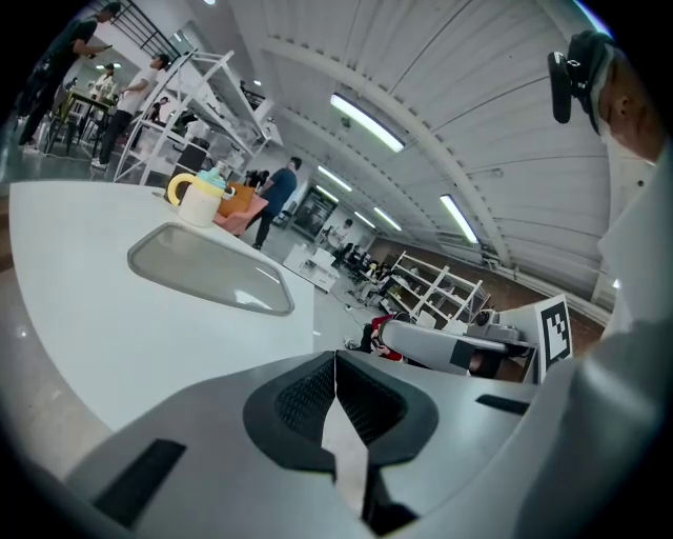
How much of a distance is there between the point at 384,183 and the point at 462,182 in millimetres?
2075

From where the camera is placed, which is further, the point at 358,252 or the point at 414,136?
the point at 358,252

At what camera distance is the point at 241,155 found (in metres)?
1.885

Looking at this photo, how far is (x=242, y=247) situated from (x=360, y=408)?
0.569 m

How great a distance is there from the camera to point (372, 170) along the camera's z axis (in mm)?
3418

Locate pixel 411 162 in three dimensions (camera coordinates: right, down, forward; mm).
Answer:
(1390, -1982, 2433)

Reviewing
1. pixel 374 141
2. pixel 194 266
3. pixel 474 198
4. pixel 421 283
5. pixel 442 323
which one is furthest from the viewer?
pixel 421 283

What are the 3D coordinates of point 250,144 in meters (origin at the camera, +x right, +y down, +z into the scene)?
(-1.440, -2.138, 2.096)

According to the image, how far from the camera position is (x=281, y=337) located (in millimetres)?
283

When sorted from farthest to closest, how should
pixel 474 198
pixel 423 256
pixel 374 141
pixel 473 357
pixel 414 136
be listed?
1. pixel 423 256
2. pixel 374 141
3. pixel 474 198
4. pixel 414 136
5. pixel 473 357

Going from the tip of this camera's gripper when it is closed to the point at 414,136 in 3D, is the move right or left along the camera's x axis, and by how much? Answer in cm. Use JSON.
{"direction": "right", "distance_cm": 103.7}

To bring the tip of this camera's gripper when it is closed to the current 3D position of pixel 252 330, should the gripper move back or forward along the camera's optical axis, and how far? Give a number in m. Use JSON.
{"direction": "forward", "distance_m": 0.144}

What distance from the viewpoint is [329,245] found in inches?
183.99

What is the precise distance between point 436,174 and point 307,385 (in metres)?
3.275

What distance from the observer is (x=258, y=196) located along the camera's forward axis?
80.58 inches

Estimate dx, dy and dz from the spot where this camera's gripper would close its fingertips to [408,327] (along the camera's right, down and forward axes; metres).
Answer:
(0.050, -0.007, 0.007)

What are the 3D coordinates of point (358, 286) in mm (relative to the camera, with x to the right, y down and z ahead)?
(592, 432, 4190)

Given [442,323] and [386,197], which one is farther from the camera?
[386,197]

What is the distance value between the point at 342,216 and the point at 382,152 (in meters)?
2.440

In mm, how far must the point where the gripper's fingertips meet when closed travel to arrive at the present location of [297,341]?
228

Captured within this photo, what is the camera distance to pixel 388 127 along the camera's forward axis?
6.161 ft

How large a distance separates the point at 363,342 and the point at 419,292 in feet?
9.178

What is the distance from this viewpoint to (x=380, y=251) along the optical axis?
17.146ft

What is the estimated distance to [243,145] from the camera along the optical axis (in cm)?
195.6

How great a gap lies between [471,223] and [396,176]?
1890 mm

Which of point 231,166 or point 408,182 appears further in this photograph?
point 408,182

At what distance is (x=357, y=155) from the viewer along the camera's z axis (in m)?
3.274
